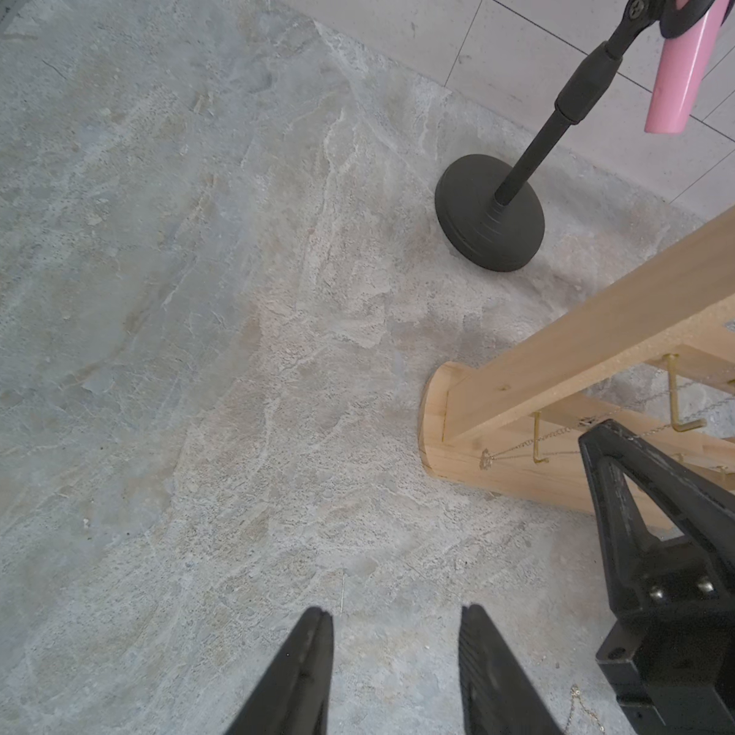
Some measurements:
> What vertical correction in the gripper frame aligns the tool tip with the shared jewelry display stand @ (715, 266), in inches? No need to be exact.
2 in up
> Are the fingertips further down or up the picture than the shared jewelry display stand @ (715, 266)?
Down
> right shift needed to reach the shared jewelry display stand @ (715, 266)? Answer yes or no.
Yes
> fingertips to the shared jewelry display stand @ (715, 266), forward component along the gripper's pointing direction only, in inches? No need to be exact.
4 in
